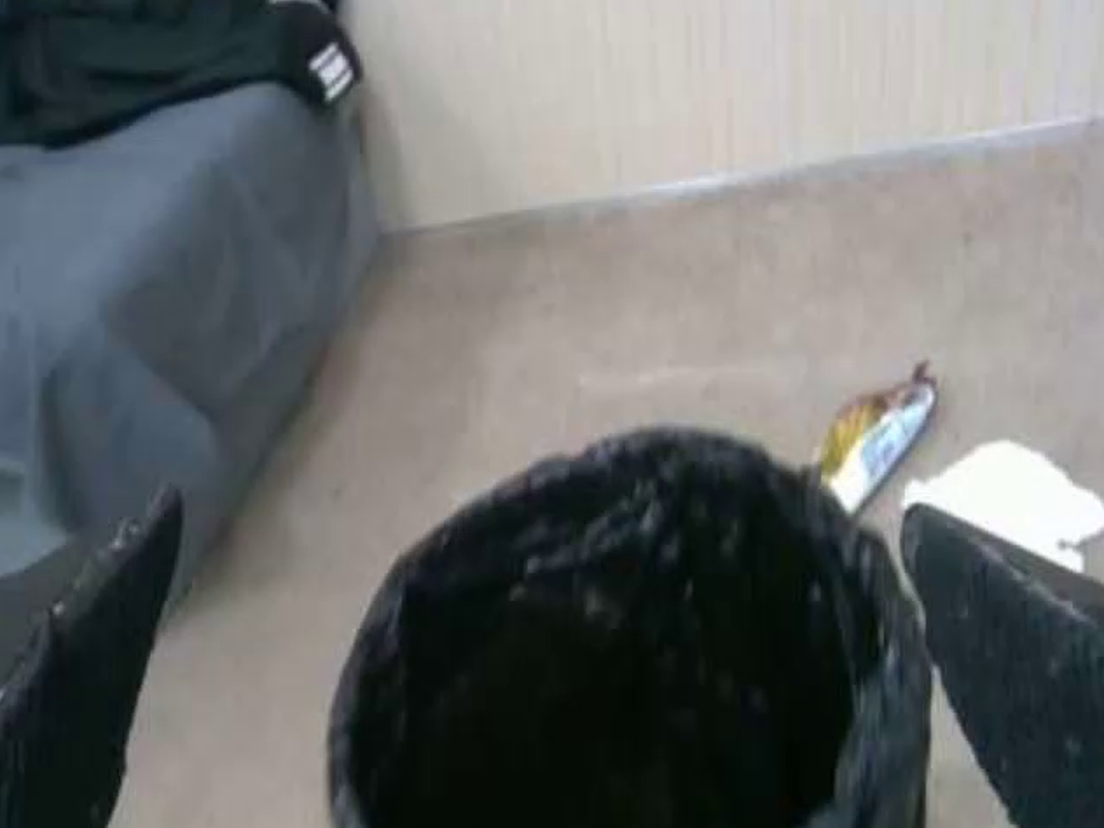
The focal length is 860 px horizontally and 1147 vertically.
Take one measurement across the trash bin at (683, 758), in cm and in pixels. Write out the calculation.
Actual span ≈ 23.5 cm
Edge pixels: (331, 758), (926, 758)
Apparent span = 926 - 331 = 595 px
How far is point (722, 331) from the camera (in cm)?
101.6
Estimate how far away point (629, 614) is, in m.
0.483
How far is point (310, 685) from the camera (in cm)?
81.5
